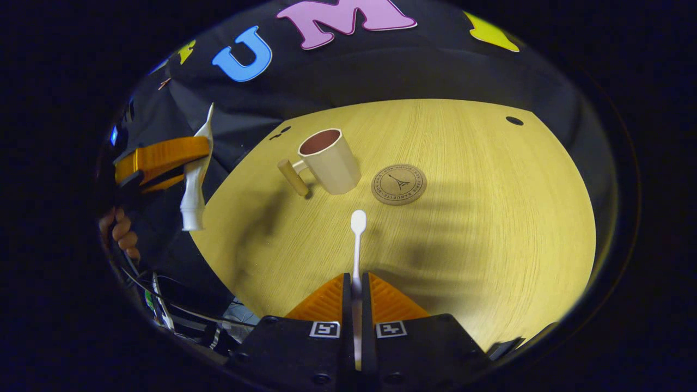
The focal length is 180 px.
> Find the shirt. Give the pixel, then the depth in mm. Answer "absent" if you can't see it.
absent
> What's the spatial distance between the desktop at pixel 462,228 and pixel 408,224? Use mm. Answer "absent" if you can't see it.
74
